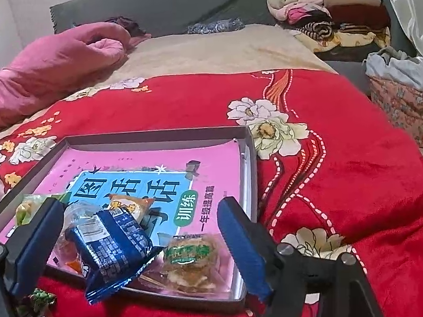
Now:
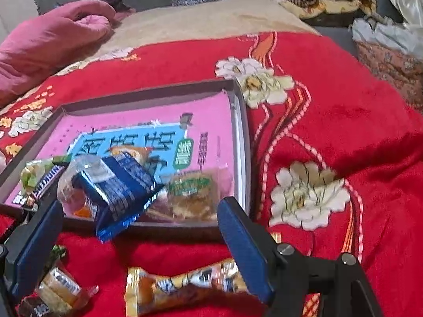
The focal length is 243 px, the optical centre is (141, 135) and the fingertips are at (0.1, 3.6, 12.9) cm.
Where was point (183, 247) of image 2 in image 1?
[174, 315]
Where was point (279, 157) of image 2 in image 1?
[286, 222]
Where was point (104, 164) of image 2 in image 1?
[99, 221]
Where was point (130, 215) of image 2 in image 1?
[122, 279]
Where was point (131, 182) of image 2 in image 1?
[126, 244]
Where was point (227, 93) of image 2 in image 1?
[238, 142]
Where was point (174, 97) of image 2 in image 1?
[182, 141]
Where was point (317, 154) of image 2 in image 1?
[327, 219]
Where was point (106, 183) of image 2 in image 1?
[99, 244]
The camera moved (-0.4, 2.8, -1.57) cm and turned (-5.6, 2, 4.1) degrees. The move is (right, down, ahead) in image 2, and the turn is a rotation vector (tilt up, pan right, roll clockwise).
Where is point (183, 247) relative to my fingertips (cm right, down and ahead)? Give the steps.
In image 1: (174, 315)
Lens distortion: too large to triangulate
Depth ≈ 16.1 cm
Right of the camera ≈ 3.0 cm
Down from the camera ≈ 8.1 cm
From the fingertips = (right, down, depth) - fingertips = (3.0, 8.1, 16.1) - (0.1, 3.6, 12.9) = (2.9, 4.5, 3.2) cm
Is that point where the fingertips would close? no
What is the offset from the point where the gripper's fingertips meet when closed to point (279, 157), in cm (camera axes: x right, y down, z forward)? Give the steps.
In image 1: (286, 222)
Lens distortion: too large to triangulate
Depth ≈ 19.9 cm
Right of the camera ≈ 12.8 cm
Down from the camera ≈ 2.1 cm
From the fingertips = (right, down, depth) - fingertips = (12.8, 2.1, 19.9) - (0.1, 3.6, 12.9) = (12.7, -1.5, 7.0) cm
Is that point where the fingertips would close? no
